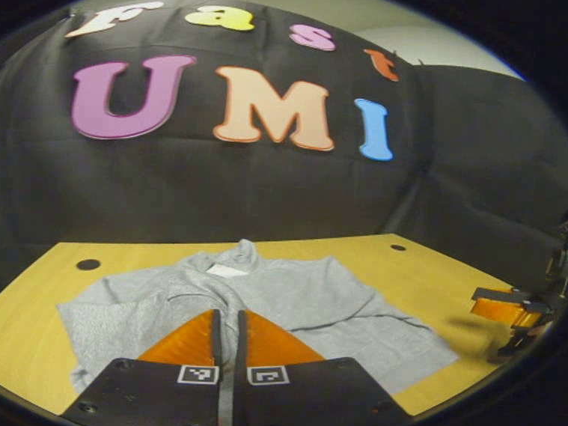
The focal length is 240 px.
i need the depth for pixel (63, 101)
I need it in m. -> Its depth is about 0.343m.
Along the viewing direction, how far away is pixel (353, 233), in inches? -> Around 31.3in.
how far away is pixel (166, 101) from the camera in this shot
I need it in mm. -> 484mm from the camera.
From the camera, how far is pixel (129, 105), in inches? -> 17.5in from the camera.
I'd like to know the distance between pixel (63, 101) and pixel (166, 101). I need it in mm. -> About 293mm apart.
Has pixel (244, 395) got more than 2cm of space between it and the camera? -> Yes
